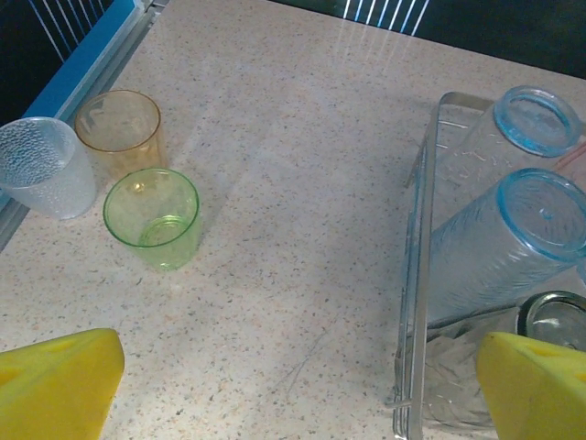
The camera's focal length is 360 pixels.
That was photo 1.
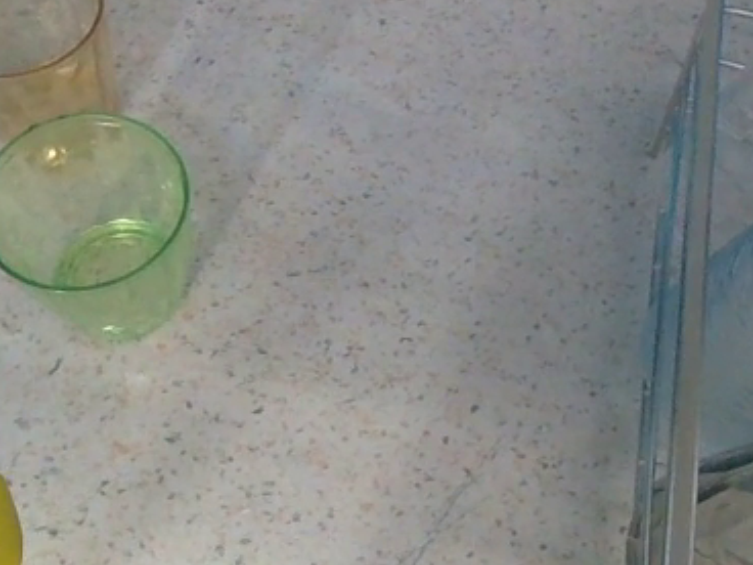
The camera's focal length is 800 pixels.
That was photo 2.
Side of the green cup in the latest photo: left.
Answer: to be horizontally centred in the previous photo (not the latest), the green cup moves right.
